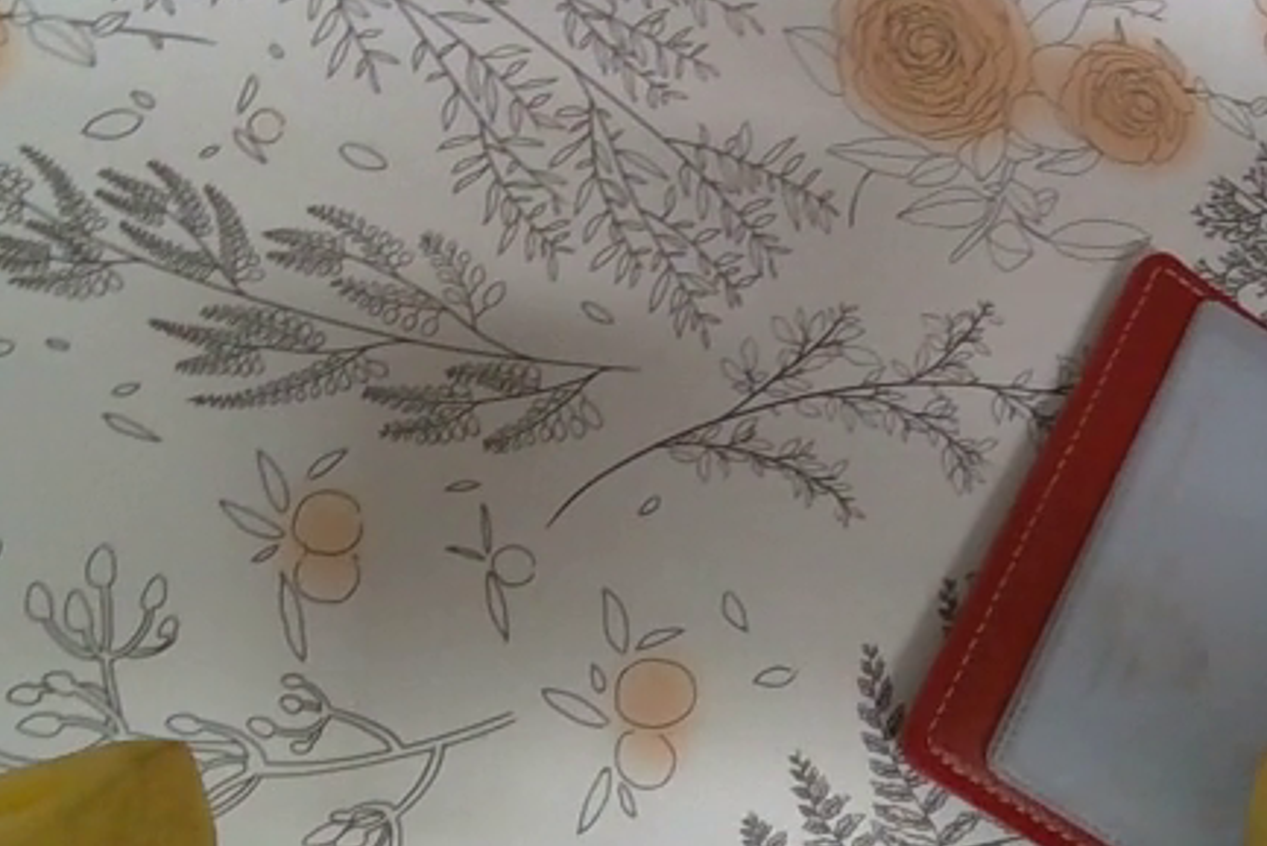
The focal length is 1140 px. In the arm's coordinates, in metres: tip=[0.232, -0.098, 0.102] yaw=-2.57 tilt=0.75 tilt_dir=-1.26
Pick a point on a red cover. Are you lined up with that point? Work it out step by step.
Red cover: pixel (984, 660)
Spot straight below the gripper: (636, 735)
Error right in the image ≈ 0.059 m
Error up in the image ≈ 0.011 m
Image right, in the arm's axes = (cos(yaw), sin(yaw)) = (cos(-2.57), sin(-2.57)) = (-0.841, -0.541)
Image up, in the arm's axes = (-sin(yaw), cos(yaw)) = (0.541, -0.841)
Move = error right * image right + error up * image up = 0.059 * (-0.841, -0.541) + 0.011 * (0.541, -0.841) = (-0.044, -0.041) m
New position = tip + move = (0.232, -0.098) + (-0.044, -0.041) = (0.188, -0.139) m
Distance to move = sqrt((-0.044)^2 + (-0.041)^2) = 0.060 m
Lined up (within 0.02 m)? 0.060 >= 0.02, so no
